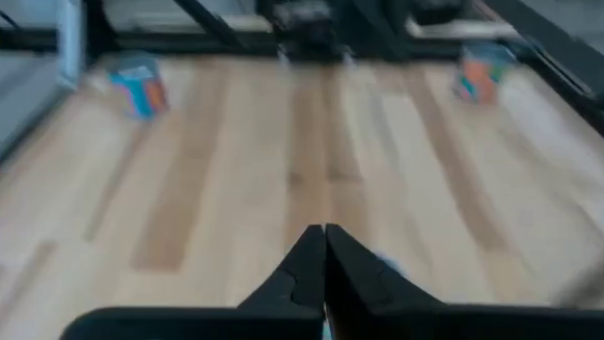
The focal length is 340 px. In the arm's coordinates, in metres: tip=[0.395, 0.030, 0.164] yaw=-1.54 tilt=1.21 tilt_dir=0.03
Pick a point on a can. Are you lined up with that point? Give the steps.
Can: pixel (135, 80)
Where the gripper would land if lowered straight down: below the image
Error right in the image ≈ -0.200 m
Error up in the image ≈ 0.320 m
Image right, in the arm's axes = (cos(yaw), sin(yaw)) = (cos(-1.54), sin(-1.54)) = (0.031, -1.000)
Image up, in the arm's axes = (-sin(yaw), cos(yaw)) = (1.000, 0.031)
Move = error right * image right + error up * image up = -0.200 * (0.031, -1.000) + 0.320 * (1.000, 0.031) = (0.314, 0.210) m
Target = tip + move = (0.395, 0.030) + (0.314, 0.210) = (0.709, 0.240) m
Length of the move = sqrt(0.314^2 + 0.210^2) = 0.378 m
Lined up (within 0.02 m)? 0.378 >= 0.02, so no
